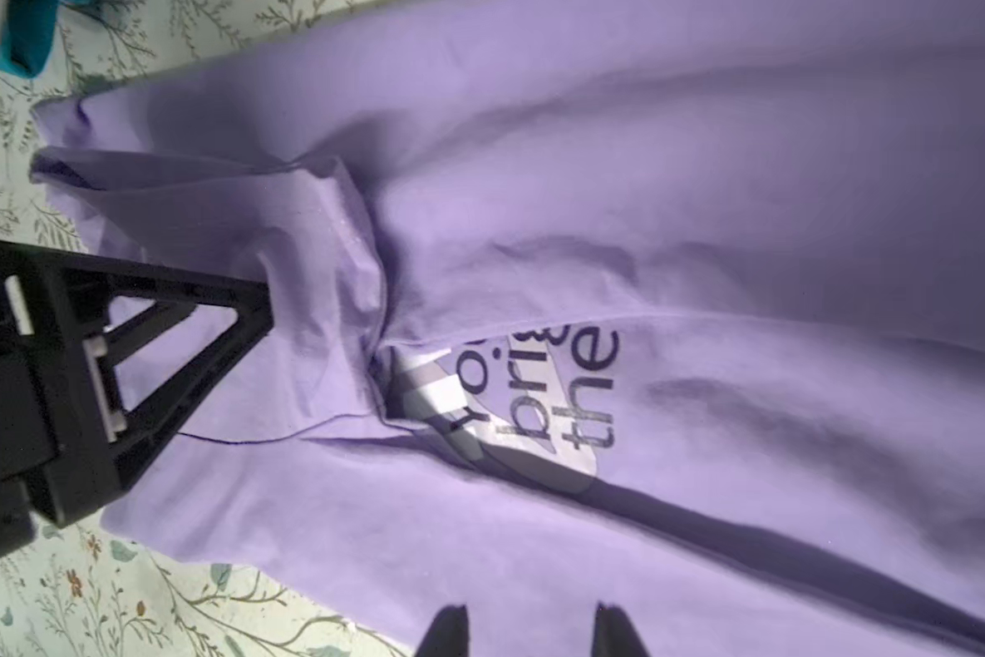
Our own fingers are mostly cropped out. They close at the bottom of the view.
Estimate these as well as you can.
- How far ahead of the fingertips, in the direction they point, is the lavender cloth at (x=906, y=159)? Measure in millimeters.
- 63 mm
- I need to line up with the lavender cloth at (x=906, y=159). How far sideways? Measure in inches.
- right by 3.3 in
